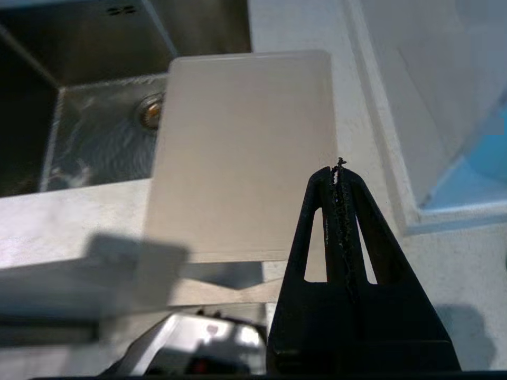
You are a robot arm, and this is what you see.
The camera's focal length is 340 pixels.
Q1. How wide must the gripper open to fit around the off-white plastic cutting board near <249, 136>?
A1. 26.7 cm.

